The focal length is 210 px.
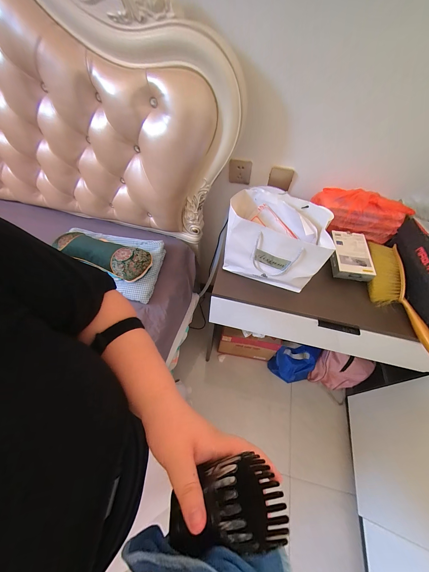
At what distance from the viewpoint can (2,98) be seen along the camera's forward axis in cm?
64.7

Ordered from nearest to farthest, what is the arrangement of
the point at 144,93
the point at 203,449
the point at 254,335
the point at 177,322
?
the point at 203,449 < the point at 144,93 < the point at 177,322 < the point at 254,335

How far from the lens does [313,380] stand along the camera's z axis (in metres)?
1.221

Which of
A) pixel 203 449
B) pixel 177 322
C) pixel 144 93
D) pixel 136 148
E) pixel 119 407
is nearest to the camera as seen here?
pixel 203 449

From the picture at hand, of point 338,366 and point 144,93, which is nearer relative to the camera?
point 144,93

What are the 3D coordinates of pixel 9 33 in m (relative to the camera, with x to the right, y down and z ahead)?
(-0.508, -0.626, 0.525)

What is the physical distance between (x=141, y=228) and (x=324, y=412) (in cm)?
140.6

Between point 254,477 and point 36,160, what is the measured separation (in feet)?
3.770

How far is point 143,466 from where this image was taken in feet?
1.129

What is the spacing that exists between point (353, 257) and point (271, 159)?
1.592 feet

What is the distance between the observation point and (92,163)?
780 mm

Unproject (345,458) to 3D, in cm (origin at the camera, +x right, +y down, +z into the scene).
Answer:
(65.2, 85.8, 105.3)

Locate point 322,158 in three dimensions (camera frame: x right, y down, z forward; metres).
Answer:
(0.442, -0.521, 0.865)

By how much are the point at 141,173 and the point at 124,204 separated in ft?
0.644

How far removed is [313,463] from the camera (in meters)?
1.104

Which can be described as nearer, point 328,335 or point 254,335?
point 328,335

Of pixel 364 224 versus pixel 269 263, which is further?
pixel 364 224

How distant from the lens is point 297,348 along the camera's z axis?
1.147m

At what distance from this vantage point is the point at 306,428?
1200mm

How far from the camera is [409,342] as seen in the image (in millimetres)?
605

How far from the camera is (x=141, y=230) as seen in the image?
3.458 ft

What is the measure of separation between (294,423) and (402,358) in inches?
31.58

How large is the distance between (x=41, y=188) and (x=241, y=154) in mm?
860
